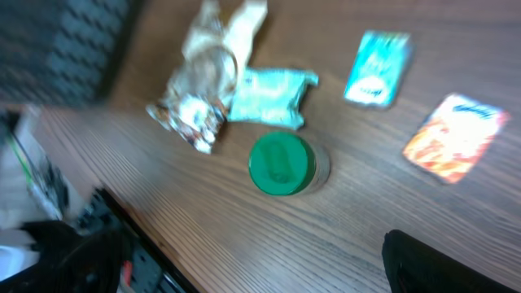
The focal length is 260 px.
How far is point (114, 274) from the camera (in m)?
0.090
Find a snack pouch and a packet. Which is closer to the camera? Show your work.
Snack pouch: at (270, 92), depth ≈ 34.6 cm
Packet: at (445, 149), depth ≈ 24.4 cm
Comparison: 24.4 < 34.6
Closer: packet
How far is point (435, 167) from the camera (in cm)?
24.8
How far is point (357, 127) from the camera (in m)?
0.311
